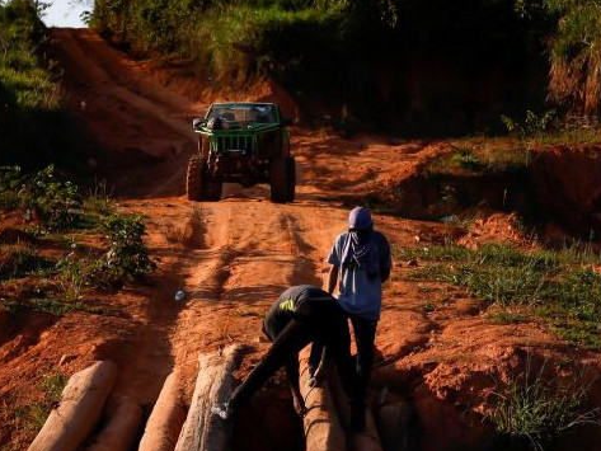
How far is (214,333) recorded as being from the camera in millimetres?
8762

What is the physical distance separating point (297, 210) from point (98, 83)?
12.7m

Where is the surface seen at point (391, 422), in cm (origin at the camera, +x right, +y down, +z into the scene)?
(67, 145, 748)

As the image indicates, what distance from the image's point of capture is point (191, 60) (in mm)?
26741

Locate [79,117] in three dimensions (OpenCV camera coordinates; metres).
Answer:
(-4.62, -2.26, 21.09)

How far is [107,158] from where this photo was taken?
2011 centimetres

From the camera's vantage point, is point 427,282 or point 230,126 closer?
point 427,282

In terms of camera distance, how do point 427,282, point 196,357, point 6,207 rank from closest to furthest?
point 196,357
point 427,282
point 6,207

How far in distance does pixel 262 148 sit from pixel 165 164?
528 cm

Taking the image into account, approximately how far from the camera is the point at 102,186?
16.6 meters

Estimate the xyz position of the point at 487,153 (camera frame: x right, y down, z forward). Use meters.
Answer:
(3.34, -1.30, 18.27)

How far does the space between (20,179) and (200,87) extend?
1242 centimetres

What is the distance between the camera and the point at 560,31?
2300cm

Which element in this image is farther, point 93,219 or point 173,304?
point 93,219

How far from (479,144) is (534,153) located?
1.44 metres

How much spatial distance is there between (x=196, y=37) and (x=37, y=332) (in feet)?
61.4

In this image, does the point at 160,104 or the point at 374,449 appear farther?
the point at 160,104

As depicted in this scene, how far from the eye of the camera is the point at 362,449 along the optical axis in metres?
6.88

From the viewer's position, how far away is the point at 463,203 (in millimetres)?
16702

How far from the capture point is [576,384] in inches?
300

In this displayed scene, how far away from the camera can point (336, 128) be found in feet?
74.4

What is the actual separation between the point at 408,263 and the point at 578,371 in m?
3.68

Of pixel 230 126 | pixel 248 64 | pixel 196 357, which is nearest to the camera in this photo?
pixel 196 357
